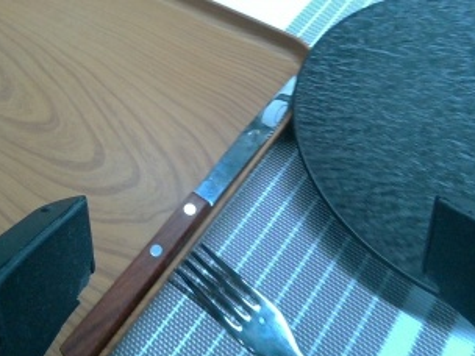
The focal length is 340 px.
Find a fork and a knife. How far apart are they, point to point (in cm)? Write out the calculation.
Fork: at (246, 311), depth ≈ 16.7 cm
Knife: at (183, 234), depth ≈ 17.3 cm
Gap in the image plane ≈ 4.8 cm
Depth gap = 17.3 - 16.7 = 0.6 cm
Total distance = sqrt(gap in the image plane^2 + depth gap^2) = sqrt(4.8^2 + 0.6^2) = 4.8 cm
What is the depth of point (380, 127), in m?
0.19
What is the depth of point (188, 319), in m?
0.17
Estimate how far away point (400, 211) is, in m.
0.17
